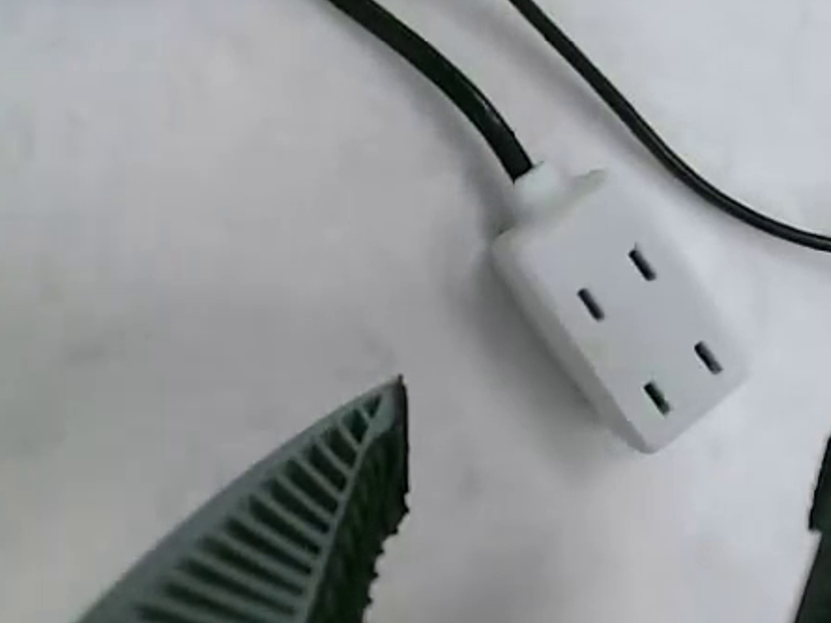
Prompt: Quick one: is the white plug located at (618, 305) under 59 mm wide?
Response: yes

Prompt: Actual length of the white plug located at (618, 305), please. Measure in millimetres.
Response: 59 mm

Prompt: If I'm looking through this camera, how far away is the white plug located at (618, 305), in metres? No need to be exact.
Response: 0.16 m

